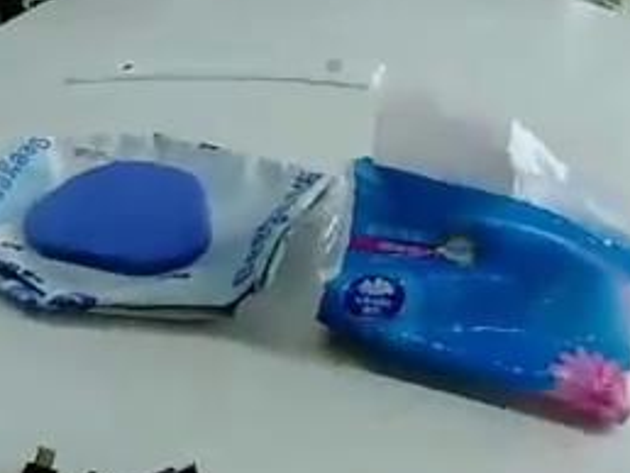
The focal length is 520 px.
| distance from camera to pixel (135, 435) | 181 millimetres |
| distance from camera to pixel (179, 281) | 236 millimetres |
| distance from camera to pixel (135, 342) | 217 millimetres |
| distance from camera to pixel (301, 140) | 348 millimetres |
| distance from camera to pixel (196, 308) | 221 millimetres |
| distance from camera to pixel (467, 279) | 200 millimetres |
